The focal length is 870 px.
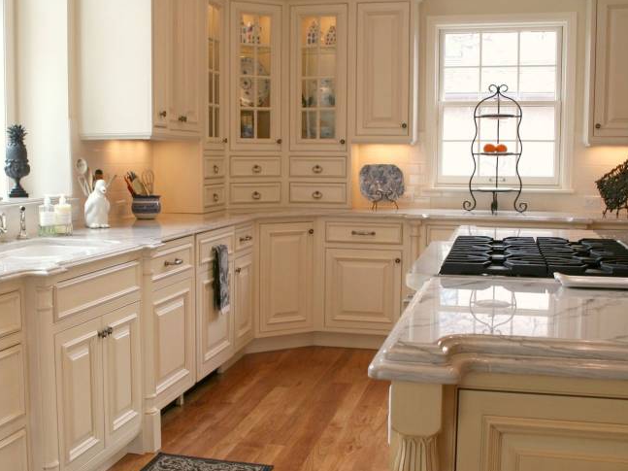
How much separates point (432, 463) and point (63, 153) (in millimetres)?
3120

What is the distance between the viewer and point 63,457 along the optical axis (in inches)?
116

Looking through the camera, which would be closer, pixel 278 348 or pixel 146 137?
pixel 146 137

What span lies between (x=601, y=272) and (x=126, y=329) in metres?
1.88

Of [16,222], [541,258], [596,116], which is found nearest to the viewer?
[541,258]

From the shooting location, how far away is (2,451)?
2.68m

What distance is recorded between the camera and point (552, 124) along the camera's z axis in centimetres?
608

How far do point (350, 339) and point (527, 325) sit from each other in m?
4.03

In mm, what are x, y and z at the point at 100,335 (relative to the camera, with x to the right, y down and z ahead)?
(-812, 380, 3236)

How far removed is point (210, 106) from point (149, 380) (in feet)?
7.14

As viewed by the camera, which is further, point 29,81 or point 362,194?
point 362,194

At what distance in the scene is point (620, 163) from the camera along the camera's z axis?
5920 mm

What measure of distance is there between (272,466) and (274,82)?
9.88 ft

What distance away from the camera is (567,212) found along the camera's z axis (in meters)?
6.00

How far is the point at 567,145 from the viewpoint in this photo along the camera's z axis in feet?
19.7

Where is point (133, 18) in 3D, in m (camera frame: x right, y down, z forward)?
(-0.91, -1.09, 4.33)

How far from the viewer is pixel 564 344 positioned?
1.67 meters

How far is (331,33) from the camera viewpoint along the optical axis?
19.1 feet

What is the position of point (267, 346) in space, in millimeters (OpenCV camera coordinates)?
(-307, 726, 5662)

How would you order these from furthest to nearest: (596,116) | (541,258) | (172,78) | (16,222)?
(596,116), (172,78), (16,222), (541,258)

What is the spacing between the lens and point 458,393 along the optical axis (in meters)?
1.71

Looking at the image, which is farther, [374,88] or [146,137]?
[374,88]

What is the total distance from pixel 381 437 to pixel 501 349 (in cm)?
242
